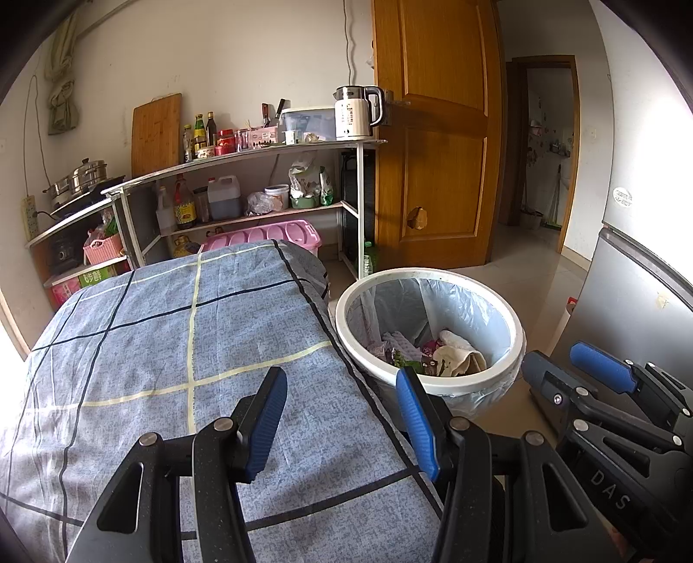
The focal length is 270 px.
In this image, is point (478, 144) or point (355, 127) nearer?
point (355, 127)

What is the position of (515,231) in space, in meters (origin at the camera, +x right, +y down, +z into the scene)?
(1.751, -0.730, 2.232)

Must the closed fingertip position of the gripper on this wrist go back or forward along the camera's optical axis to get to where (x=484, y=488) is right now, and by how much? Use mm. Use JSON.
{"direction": "back", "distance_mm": 84}

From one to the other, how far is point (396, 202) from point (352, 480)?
126.4 centimetres

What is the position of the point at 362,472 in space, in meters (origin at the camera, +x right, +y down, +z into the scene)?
(0.014, 0.122, 0.165)

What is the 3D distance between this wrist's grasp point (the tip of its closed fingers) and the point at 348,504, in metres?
0.10

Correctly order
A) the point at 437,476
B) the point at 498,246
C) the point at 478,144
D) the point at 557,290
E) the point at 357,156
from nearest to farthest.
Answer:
1. the point at 437,476
2. the point at 357,156
3. the point at 478,144
4. the point at 557,290
5. the point at 498,246

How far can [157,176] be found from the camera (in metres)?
0.76

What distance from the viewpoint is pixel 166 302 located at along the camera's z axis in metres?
0.36

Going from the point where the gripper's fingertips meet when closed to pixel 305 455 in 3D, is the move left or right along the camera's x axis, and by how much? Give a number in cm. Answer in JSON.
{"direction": "left", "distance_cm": 2.8}

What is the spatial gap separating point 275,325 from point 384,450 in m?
0.18

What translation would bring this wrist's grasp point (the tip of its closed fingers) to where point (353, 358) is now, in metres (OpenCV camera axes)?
(0.011, 0.022, 0.142)

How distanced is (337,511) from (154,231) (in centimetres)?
140.8

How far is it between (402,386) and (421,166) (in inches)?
51.24

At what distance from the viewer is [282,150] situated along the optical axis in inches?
35.94

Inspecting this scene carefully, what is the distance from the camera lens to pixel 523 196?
2.32 meters

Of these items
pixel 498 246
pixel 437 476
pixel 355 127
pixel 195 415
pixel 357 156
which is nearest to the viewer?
pixel 437 476

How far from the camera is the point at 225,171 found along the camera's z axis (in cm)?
115.7

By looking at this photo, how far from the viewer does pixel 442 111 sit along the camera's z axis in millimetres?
982

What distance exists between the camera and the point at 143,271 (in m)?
0.45

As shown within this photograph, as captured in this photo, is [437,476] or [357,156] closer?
[437,476]

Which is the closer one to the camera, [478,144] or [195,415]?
[195,415]

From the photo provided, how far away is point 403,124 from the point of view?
39.54 inches

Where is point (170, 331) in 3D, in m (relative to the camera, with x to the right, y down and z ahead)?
(-0.230, 0.037, 0.298)

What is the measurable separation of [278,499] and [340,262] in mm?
1465

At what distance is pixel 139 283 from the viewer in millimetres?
414

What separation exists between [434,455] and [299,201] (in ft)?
4.32
